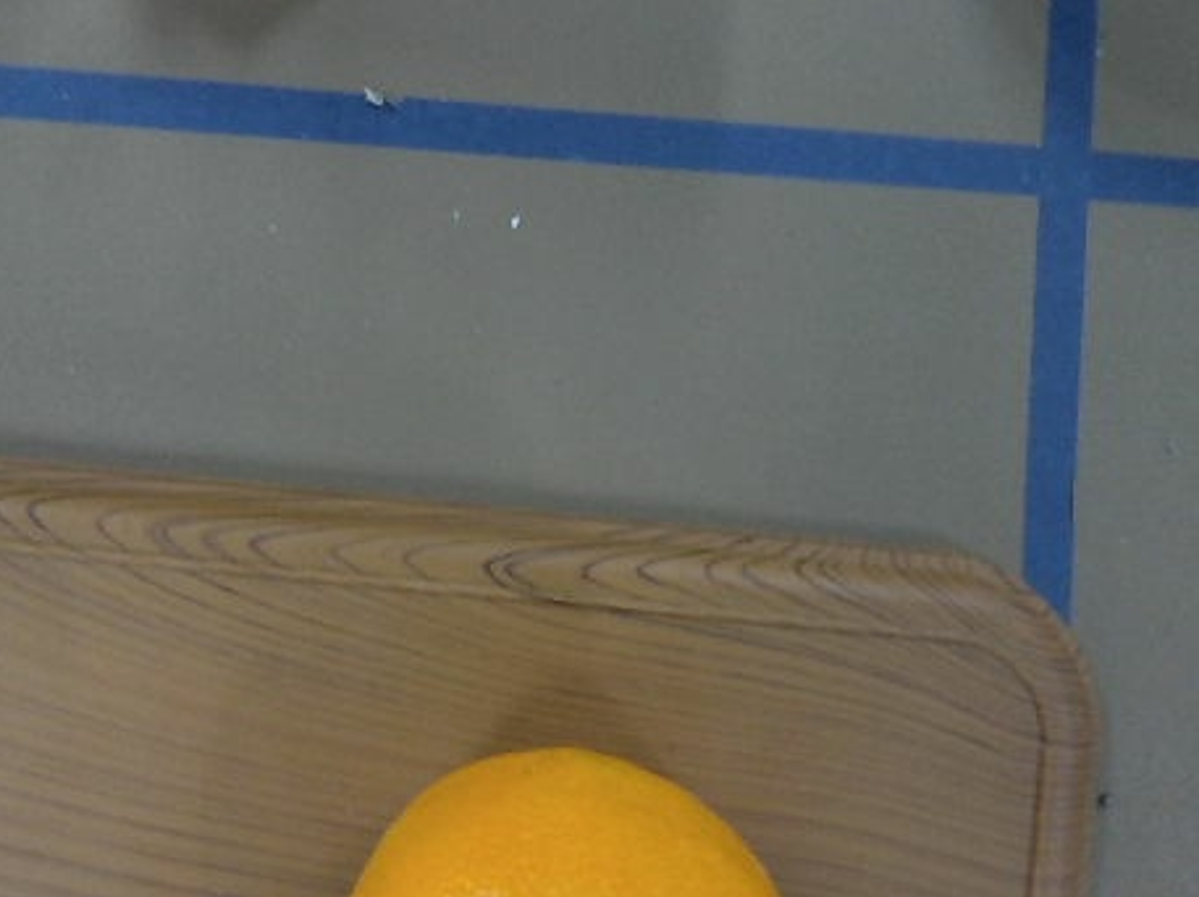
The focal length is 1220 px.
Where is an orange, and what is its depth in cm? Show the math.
Pixel: (554, 864)
Edge pixels: (368, 865), (759, 865)
Size in pixels = 759 - 368 = 391 px
Actual size ≈ 6.1 cm
Distance from the camera = focal length · actual size / size in pixels = 1220 · 6.1 / 391 = 19.0 cm
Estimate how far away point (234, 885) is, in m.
0.217
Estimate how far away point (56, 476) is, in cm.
22.3
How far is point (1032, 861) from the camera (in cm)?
22.6
